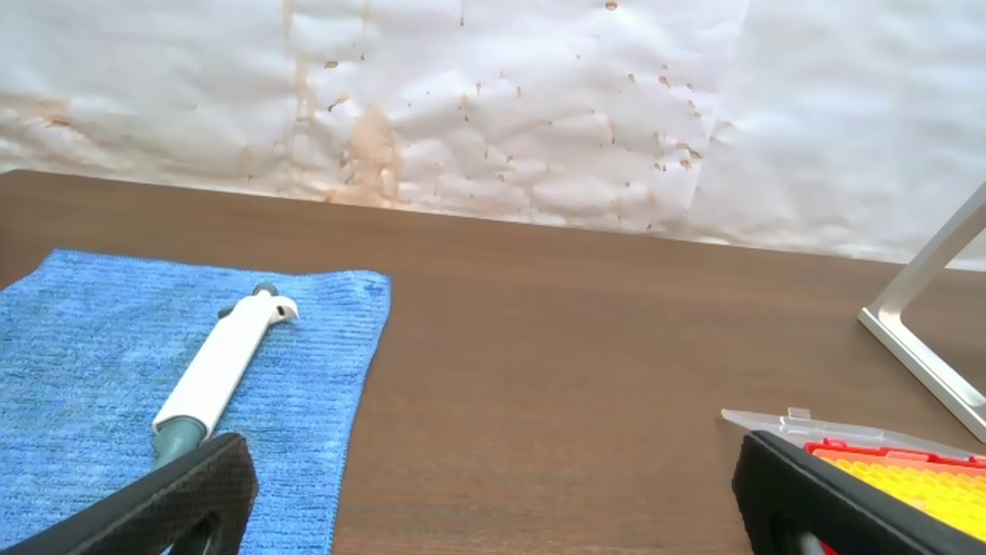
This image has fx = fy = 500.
Question: How far do I need to slide sideways to line up with the blue cloth at (108, 316)? Answer in inches. Tell me briefly.
Answer: 11.6 in to the left, more or less.

Question: How far is the blue cloth at (108, 316) from where the picture was taken? Answer in inches. Tell me briefly.
Answer: It's roughly 14.6 in from the lens.

